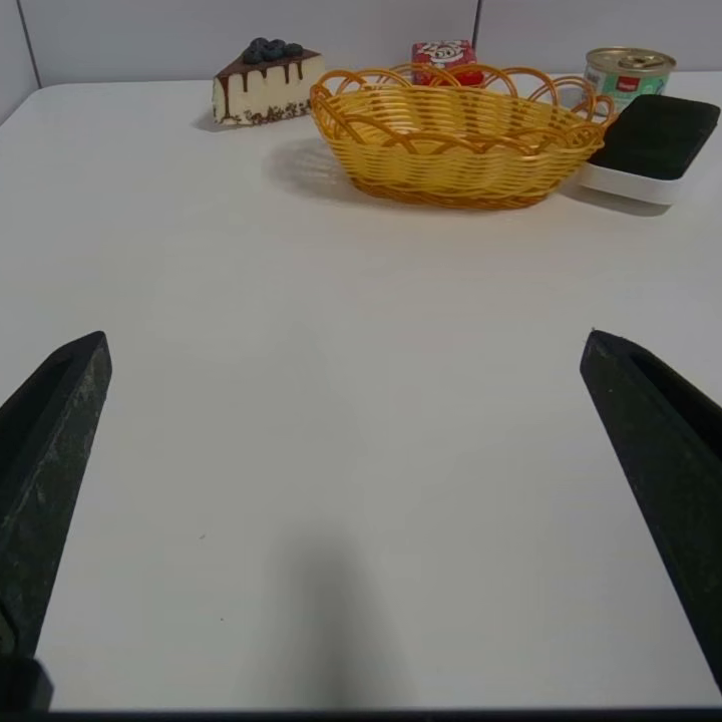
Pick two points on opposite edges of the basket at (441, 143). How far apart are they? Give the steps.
True size ≈ 16.4 cm
Opposite edges: (323, 136), (603, 136)
Size in pixels = 603 - 323 = 280 px
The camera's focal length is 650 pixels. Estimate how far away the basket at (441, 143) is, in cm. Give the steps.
Depth = focal length * true size / size in pixels = 650 * 16.4 / 280 = 38.1 cm
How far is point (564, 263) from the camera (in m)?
0.354
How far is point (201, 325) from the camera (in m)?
0.323
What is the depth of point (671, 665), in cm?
19.2
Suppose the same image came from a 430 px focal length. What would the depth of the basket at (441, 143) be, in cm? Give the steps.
Depth = focal length * true size / size in pixels = 430 * 16.4 / 280 = 25.2 cm
